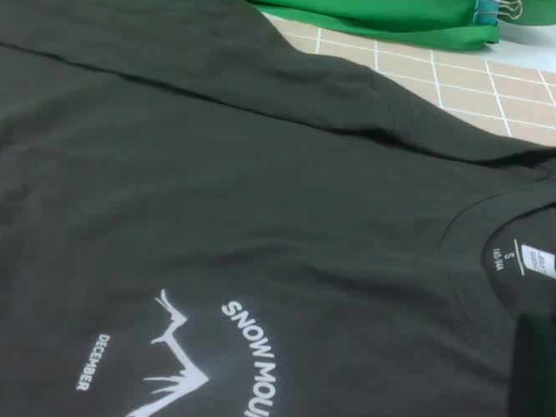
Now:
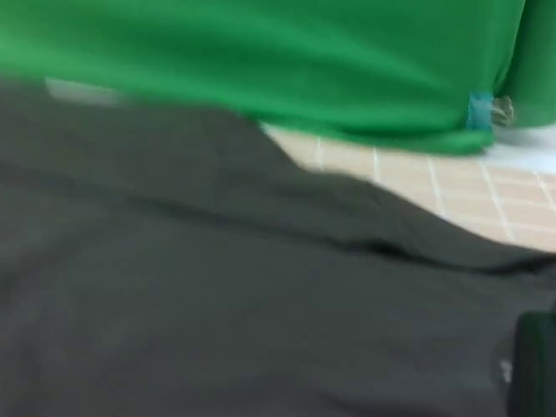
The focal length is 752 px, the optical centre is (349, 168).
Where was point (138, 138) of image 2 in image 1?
[130, 14]
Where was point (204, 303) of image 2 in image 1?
[195, 180]
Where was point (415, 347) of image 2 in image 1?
[406, 232]
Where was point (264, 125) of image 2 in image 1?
[262, 10]
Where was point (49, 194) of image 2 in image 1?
[37, 65]
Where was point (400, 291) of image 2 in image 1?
[394, 179]
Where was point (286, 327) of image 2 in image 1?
[277, 207]
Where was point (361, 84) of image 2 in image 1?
out of view
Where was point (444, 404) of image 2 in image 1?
[433, 287]
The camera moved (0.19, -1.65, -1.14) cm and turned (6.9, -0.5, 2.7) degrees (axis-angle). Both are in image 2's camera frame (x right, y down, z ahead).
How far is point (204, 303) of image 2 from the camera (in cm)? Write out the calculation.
Same point in image 1: (195, 180)
Lens distortion: small
With the camera's turn undone = (195, 180) rotated by (-6.9, 0.5, -2.7) degrees = (203, 278)
Disparity in y = 278 - 303 = -25 px
Pixels from centre = 278 - 168 = 110 px
Depth = (focal length * move down - pixels from centre * move ahead) / disparity = (752 * (-1.65) - 110 * (-1.14)) / (-25) = (-1240.8 - (-125.4)) / (-25) = -1115.4 / (-25) = 44.6 cm
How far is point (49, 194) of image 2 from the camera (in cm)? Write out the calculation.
Same point in image 1: (37, 65)
Lens distortion: small
With the camera's turn undone = (37, 65) rotated by (-6.9, 0.5, -2.7) degrees = (45, 171)
Disparity in y = 171 - 194 = -23 px
Pixels from centre = 171 - 168 = 3 px
Depth = (focal length * move down - pixels from centre * move ahead) / disparity = (752 * (-1.65) - 3 * (-1.14)) / (-23) = (-1240.8 - (-3.42)) / (-23) = -1237.38 / (-23) = 53.8 cm
